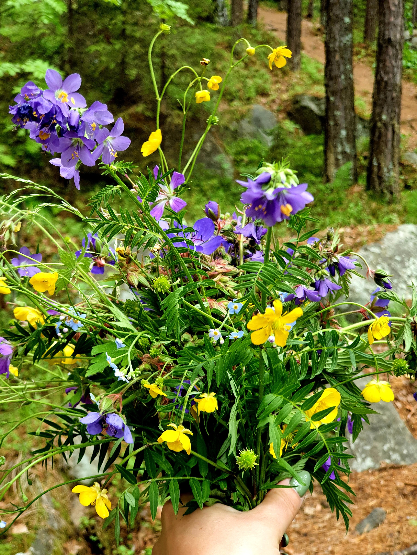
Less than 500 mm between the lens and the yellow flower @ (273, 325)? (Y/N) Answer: Y
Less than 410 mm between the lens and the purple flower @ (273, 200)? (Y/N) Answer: Y
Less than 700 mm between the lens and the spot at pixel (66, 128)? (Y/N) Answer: Y
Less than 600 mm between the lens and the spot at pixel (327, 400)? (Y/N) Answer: Y
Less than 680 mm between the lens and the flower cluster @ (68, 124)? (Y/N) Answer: Y
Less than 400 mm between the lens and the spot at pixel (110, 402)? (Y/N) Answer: Y
